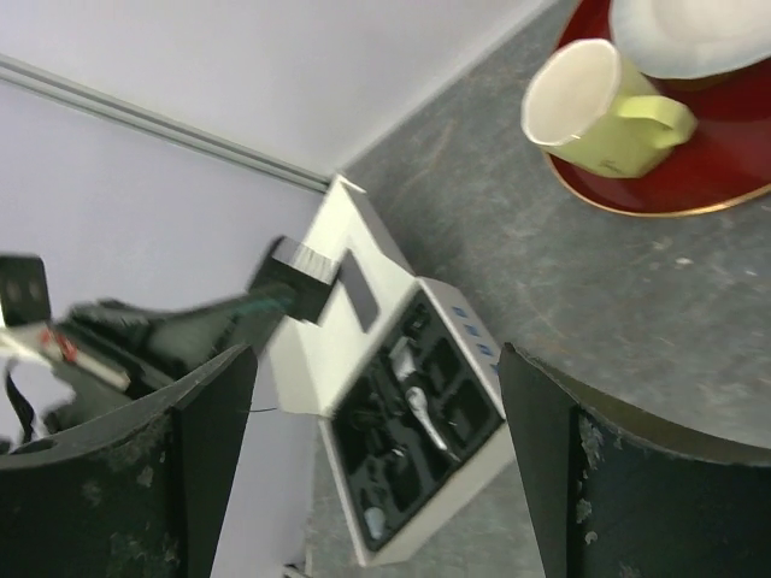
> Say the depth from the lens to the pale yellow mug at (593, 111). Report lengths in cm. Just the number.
33.3
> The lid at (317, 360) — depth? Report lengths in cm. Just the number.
71.3
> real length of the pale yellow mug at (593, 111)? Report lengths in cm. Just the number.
12.4
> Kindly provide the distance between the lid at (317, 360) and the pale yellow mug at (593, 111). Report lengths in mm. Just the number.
511
